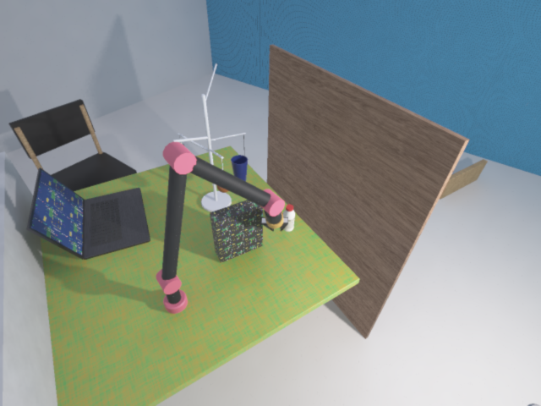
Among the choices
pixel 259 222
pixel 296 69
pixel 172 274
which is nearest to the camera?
pixel 172 274

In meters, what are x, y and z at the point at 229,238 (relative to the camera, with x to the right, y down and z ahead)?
(-0.145, 0.127, 1.099)

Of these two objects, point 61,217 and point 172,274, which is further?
point 61,217

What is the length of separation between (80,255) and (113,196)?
34.4cm

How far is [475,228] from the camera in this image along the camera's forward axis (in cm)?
239.1

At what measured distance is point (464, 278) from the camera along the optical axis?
204.6 centimetres

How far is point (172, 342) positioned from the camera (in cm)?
93.5

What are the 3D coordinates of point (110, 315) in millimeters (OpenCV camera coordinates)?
(-513, 362, 994)

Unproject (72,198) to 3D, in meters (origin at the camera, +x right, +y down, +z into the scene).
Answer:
(-0.832, -0.020, 1.302)

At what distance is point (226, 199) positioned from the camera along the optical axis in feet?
4.62

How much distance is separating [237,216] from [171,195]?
0.33 m

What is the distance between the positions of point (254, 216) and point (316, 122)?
0.61 metres

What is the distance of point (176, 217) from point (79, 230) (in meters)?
0.66

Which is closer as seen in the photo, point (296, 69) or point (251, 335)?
point (251, 335)

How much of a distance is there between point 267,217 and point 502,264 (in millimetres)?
2033

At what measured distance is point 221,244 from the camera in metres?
1.09

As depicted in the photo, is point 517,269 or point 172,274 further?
point 517,269

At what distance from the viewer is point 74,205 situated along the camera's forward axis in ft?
4.23

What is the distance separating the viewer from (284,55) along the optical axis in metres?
1.48

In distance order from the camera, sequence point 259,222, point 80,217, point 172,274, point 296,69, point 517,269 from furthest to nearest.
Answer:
point 517,269, point 296,69, point 80,217, point 259,222, point 172,274

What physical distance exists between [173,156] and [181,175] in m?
0.06

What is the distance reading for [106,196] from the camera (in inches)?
55.24

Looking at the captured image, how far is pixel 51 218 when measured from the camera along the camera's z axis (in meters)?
1.11
